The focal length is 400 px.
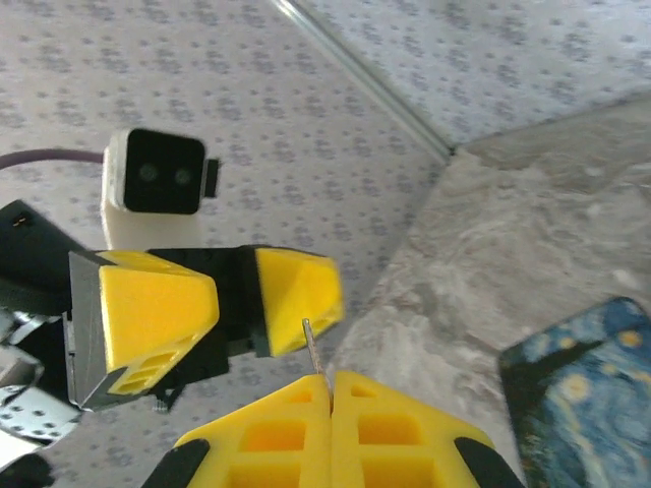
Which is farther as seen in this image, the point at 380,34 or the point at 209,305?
the point at 380,34

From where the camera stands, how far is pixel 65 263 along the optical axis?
233 mm

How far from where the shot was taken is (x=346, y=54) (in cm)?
80.6

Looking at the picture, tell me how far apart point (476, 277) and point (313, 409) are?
1.820 feet

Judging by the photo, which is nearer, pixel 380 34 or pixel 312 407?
pixel 312 407

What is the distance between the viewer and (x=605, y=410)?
11.17 inches

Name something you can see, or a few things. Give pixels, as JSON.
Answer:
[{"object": "thin metal key", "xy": [312, 348]}]

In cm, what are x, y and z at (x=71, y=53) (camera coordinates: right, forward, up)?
(-42.1, 64.8, 31.5)

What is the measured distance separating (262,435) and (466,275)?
575mm

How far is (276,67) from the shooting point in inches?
30.47

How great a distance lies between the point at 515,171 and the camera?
651mm

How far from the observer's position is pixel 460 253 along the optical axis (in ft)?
2.11

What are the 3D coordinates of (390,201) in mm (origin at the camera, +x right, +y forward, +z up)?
(141, 886, 95)

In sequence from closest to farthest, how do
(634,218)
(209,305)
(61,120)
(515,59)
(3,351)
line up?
(209,305) < (3,351) < (634,218) < (515,59) < (61,120)

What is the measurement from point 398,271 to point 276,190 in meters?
0.29

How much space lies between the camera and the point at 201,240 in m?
0.22

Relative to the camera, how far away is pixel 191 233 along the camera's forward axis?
220 mm

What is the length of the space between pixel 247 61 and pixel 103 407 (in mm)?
730
